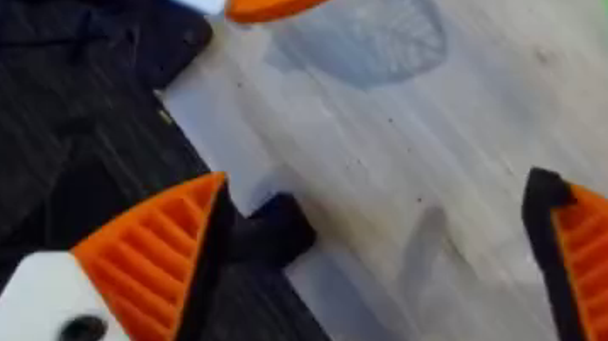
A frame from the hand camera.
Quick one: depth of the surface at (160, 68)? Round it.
0.50 m
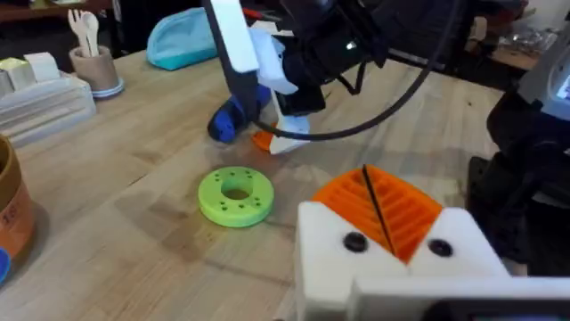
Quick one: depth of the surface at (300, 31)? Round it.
0.36 m
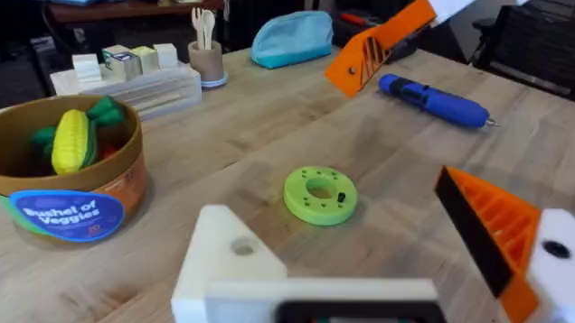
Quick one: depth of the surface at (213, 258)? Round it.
0.11 m
